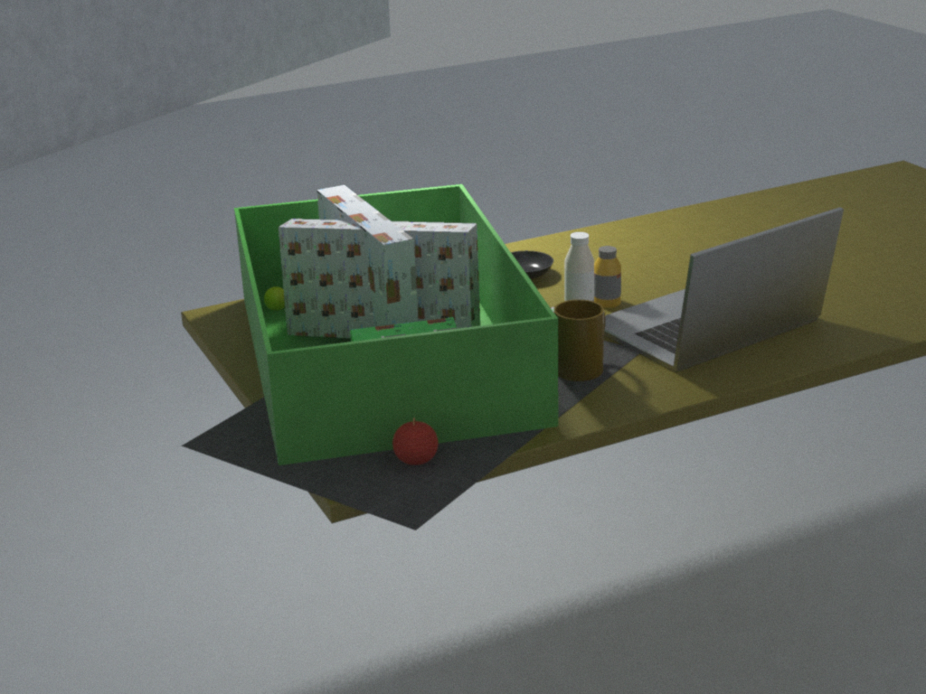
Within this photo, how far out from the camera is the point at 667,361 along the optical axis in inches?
83.19

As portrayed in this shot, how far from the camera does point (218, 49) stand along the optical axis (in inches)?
252.71

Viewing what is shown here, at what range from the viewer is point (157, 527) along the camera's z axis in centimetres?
309.7

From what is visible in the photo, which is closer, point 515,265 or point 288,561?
point 515,265

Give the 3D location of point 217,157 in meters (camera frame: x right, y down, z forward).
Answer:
(-1.005, -0.775, 5.606)

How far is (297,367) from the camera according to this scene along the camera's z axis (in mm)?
1830

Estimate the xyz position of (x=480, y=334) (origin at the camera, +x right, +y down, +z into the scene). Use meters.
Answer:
(0.024, -0.017, 1.871)

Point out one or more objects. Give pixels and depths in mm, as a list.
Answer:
- laptop [735,295]: 2096 mm
- box [344,282]: 2185 mm

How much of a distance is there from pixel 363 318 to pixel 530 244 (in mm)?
528

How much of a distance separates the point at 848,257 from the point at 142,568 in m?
1.60

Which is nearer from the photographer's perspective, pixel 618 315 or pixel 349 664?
pixel 618 315

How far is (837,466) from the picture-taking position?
3.24 metres

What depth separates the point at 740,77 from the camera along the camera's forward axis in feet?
21.28

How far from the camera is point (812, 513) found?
306.0cm

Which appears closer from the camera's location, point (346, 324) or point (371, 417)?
point (371, 417)

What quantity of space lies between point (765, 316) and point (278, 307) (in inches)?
31.99

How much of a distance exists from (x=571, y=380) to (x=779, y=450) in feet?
4.53

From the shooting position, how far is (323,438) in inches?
74.17
